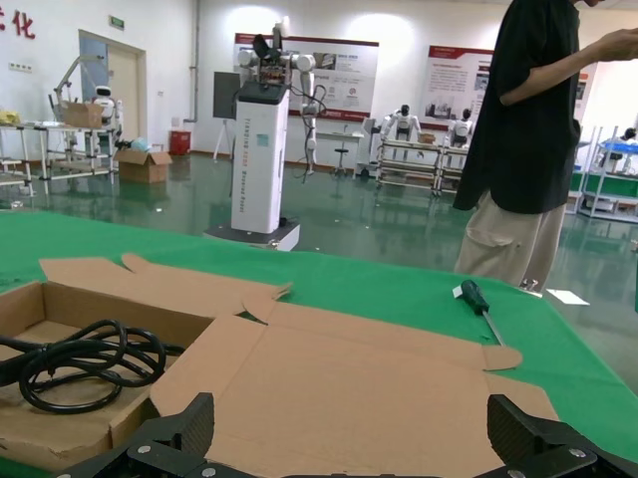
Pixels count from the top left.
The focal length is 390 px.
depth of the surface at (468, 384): 0.384 meters
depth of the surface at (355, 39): 6.008 meters
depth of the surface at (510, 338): 0.567 meters
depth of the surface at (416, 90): 6.015 meters
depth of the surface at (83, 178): 4.674 meters
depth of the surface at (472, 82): 5.869 meters
